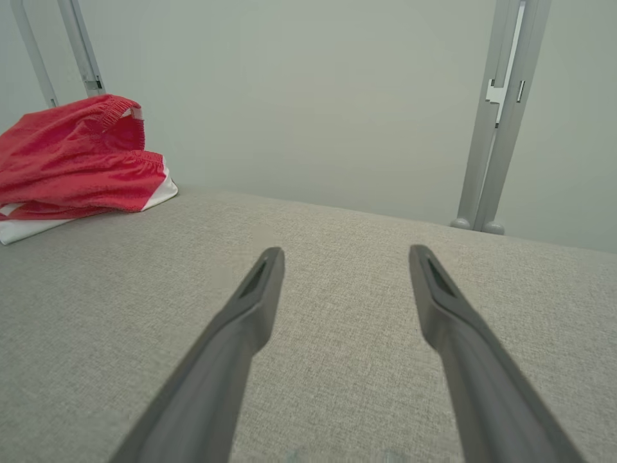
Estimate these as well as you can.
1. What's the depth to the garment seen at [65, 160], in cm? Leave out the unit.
38.0
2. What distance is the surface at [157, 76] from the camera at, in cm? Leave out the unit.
80.2
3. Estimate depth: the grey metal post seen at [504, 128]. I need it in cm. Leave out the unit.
52.7
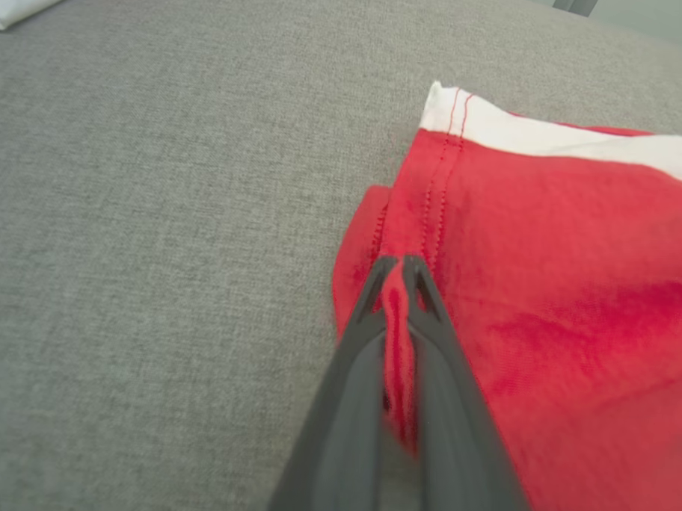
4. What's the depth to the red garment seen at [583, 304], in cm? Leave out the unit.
10.0
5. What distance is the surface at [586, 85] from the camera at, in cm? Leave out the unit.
20.4
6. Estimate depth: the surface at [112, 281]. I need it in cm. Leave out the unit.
12.4
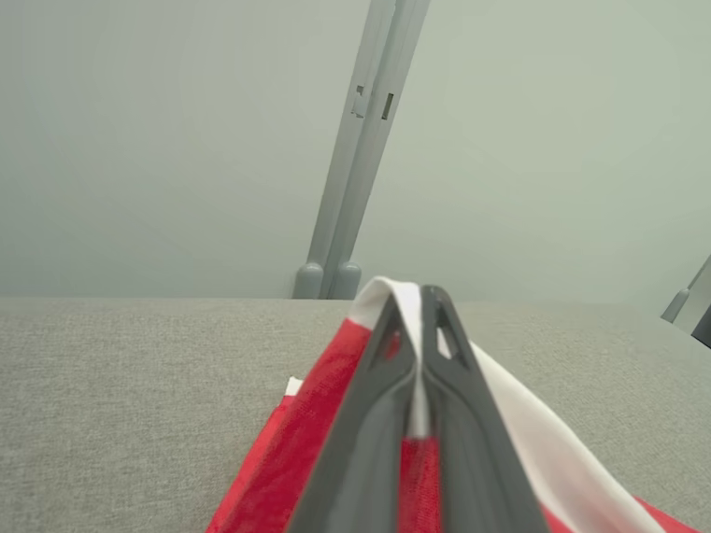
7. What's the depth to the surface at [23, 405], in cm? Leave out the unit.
22.8
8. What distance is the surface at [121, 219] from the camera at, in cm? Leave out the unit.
57.1
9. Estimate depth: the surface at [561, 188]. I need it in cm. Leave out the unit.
78.8
